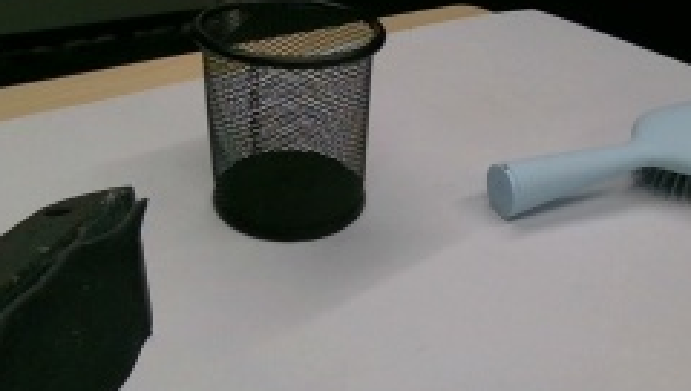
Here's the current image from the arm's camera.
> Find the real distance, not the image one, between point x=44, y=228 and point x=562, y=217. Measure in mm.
318 mm
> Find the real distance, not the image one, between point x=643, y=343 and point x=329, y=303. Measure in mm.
144 mm
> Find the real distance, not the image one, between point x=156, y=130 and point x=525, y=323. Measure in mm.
264 mm
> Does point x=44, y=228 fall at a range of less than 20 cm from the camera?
yes
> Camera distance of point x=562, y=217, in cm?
35.3 cm
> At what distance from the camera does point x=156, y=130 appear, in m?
0.416 m
